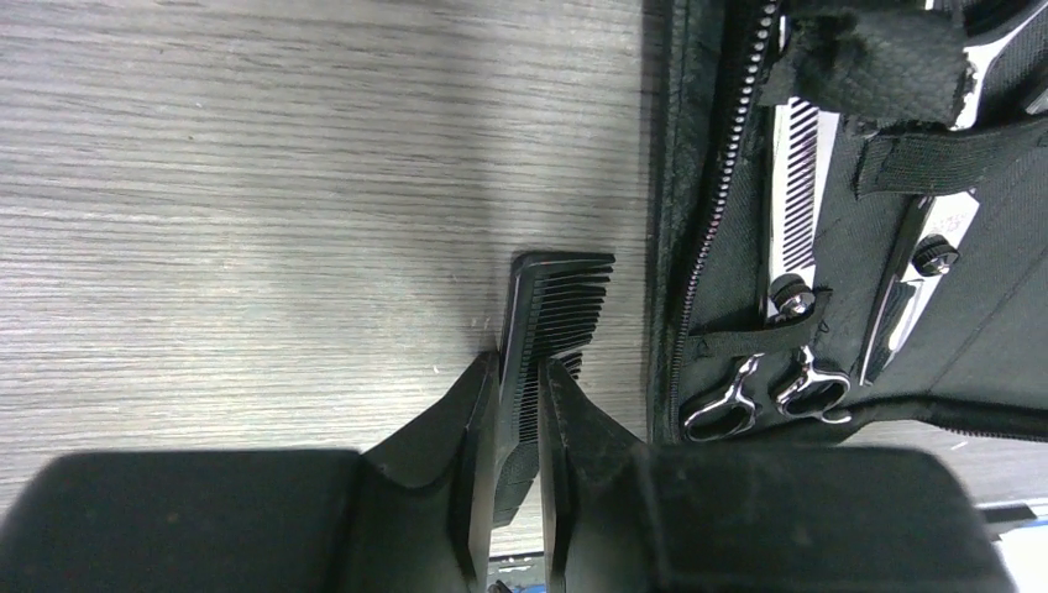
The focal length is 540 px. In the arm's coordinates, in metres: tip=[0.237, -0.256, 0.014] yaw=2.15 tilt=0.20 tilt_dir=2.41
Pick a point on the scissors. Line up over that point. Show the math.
Scissors: pixel (937, 221)
Spot straight below the gripper: (512, 363)
Offset right in the picture ~ 0.094 m
Offset up in the picture ~ 0.047 m
Picture right, in the arm's axes = (cos(yaw), sin(yaw)) = (cos(2.15), sin(2.15)) = (-0.547, 0.837)
Picture up, in the arm's axes = (-sin(yaw), cos(yaw)) = (-0.837, -0.547)
Move = offset right * picture right + offset up * picture up = 0.094 * (-0.547, 0.837) + 0.047 * (-0.837, -0.547) = (-0.091, 0.053) m
Target = tip + move = (0.237, -0.256) + (-0.091, 0.053) = (0.146, -0.203) m
Length of the move = sqrt((-0.091)**2 + 0.053**2) = 0.105 m
Lined up to begin with (within 0.02 m)? 0.105 >= 0.02, so no
